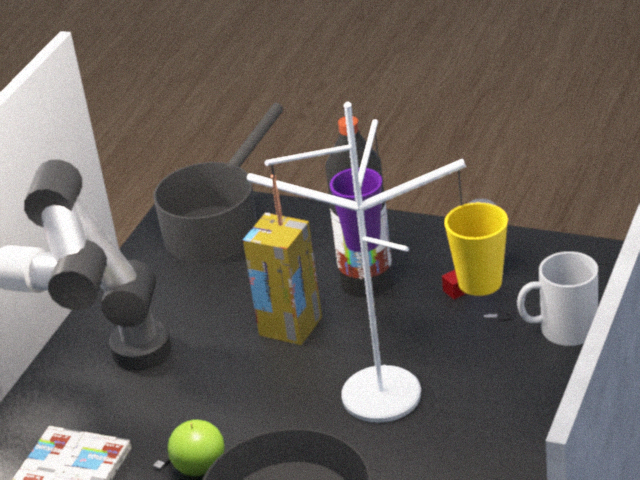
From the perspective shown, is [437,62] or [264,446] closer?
[264,446]

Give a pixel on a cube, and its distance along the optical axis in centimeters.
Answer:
(452, 285), 266.4 centimeters

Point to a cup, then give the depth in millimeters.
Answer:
[477, 246], 2265 millimeters

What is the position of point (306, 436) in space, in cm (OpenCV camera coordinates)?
(-1.9, 28.3, 240.1)

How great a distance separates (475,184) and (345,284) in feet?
5.726

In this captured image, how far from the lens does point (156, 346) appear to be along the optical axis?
261.1 centimetres

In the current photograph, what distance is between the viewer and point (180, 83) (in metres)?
5.007

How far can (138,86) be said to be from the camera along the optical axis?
5.020 meters

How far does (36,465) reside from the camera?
2.445m

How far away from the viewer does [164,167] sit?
4.638 metres

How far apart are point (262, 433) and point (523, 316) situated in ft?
1.494

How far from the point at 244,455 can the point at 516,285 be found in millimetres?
571

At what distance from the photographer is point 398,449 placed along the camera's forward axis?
2412 millimetres

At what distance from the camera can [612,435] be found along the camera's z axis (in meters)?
1.910

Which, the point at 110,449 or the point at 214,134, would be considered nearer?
the point at 110,449

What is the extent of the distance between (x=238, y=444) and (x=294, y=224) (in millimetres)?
370

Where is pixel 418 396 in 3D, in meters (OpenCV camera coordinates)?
(0.147, 0.233, 2.483)

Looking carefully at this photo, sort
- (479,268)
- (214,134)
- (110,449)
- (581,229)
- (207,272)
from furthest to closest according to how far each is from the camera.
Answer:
(214,134), (581,229), (207,272), (110,449), (479,268)

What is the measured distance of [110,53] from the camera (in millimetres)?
5206
